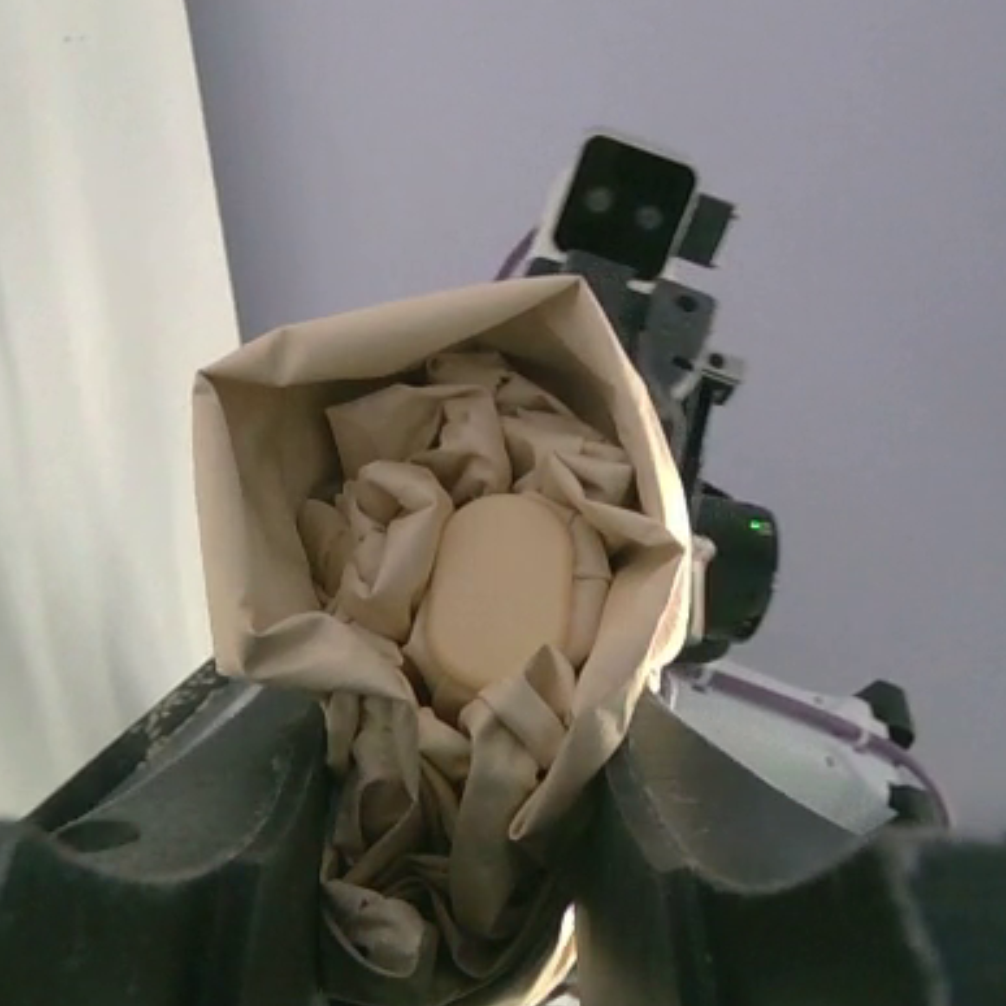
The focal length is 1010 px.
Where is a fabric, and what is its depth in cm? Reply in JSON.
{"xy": [349, 430], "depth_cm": 11.8}
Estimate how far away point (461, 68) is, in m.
0.795
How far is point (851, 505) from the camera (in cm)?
79.8
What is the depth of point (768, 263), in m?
0.772
